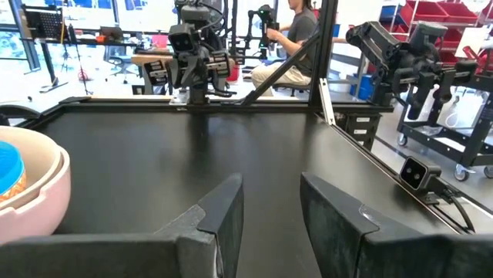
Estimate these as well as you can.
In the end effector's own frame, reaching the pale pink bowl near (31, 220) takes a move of 210 millimeters left, 90 millimeters down and 92 millimeters forward.
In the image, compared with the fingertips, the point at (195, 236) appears lower.
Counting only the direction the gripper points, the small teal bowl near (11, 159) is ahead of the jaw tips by 147 millimeters.
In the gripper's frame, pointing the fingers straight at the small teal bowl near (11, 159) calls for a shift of 268 millimeters left and 54 millimeters down.
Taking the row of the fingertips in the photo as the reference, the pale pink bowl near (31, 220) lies below it.
